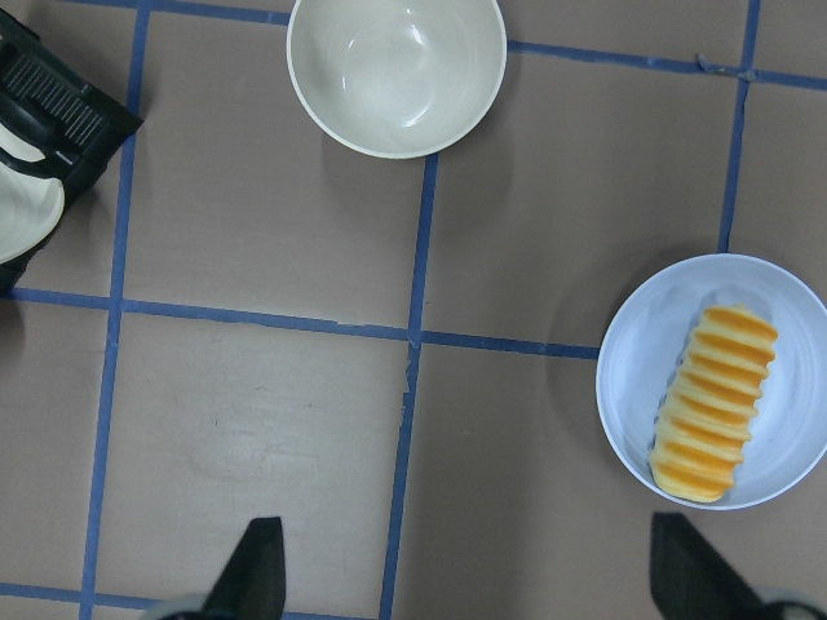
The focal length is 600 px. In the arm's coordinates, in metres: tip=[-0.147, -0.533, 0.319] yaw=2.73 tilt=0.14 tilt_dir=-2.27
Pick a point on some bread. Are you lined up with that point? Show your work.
Bread: at (707, 410)
Going straight down, the gripper lands at: (421, 391)
Error right in the picture ≈ 0.212 m
Error up in the picture ≈ -0.015 m
Picture right, in the arm's axes = (cos(yaw), sin(yaw)) = (cos(2.73), sin(2.73)) = (-0.916, 0.400)
Picture up, in the arm's axes = (-sin(yaw), cos(yaw)) = (-0.400, -0.916)
Move = error right * picture right + error up * picture up = 0.212 * (-0.916, 0.400) + (-0.015) * (-0.400, -0.916) = (-0.188, 0.099) m
Target = tip + move = (-0.147, -0.533) + (-0.188, 0.099) = (-0.335, -0.434) m
Length of the move = sqrt((-0.188)^2 + 0.099^2) = 0.212 m
Lined up (within 0.02 m)? 0.212 >= 0.02, so no
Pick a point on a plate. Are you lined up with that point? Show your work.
Plate: at (641, 348)
Going straight down, the gripper lands at: (421, 391)
Error right in the picture ≈ 0.179 m
Error up in the picture ≈ 0.030 m
Picture right, in the arm's axes = (cos(yaw), sin(yaw)) = (cos(2.73), sin(2.73)) = (-0.916, 0.400)
Picture up, in the arm's axes = (-sin(yaw), cos(yaw)) = (-0.400, -0.916)
Move = error right * picture right + error up * picture up = 0.179 * (-0.916, 0.400) + 0.030 * (-0.400, -0.916) = (-0.176, 0.044) m
Target = tip + move = (-0.147, -0.533) + (-0.176, 0.044) = (-0.323, -0.489) m
Length of the move = sqrt((-0.176)^2 + 0.044^2) = 0.181 m
Lined up (within 0.02 m)? 0.181 >= 0.02, so no
